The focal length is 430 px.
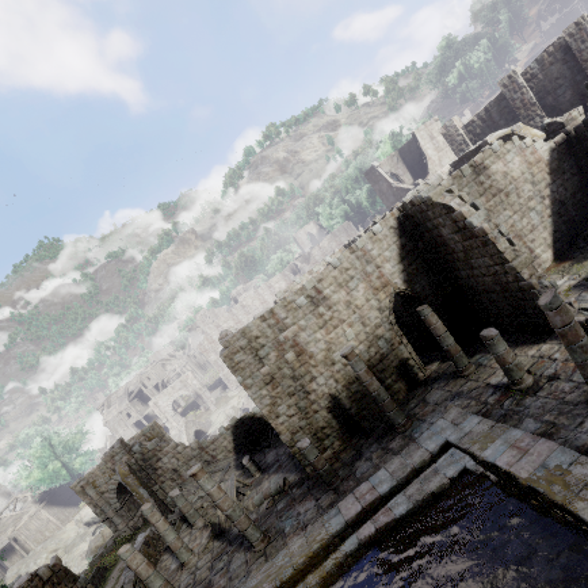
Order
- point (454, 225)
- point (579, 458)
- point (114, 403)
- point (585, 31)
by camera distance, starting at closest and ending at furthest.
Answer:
point (579, 458) → point (454, 225) → point (585, 31) → point (114, 403)

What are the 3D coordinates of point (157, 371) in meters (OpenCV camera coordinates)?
(-23.95, 14.24, 78.67)

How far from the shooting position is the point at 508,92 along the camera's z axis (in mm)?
28914

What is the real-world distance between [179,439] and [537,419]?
148 feet

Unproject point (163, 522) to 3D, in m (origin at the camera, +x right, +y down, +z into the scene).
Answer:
(-5.56, 9.86, 18.37)

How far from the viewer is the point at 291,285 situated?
28.8m

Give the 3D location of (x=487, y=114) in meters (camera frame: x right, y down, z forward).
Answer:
(13.71, -12.52, 30.70)

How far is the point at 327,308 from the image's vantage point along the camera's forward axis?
19.2 m

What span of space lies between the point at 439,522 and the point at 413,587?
192 cm

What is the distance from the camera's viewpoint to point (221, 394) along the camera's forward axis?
66.4 m

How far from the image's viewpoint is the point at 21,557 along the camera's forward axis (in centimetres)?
6713

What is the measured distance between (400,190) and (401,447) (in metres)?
30.6

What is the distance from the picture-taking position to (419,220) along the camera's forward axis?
18856mm

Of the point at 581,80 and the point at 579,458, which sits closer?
the point at 579,458

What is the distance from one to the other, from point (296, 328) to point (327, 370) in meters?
2.35

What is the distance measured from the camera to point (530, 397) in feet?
41.6

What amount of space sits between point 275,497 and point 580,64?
30208mm

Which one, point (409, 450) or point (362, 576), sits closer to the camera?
point (362, 576)

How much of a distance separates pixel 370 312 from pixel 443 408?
5553 mm

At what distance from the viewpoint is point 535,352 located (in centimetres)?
1481

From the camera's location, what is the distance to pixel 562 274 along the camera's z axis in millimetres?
19108

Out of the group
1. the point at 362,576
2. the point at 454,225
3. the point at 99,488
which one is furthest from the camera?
the point at 99,488
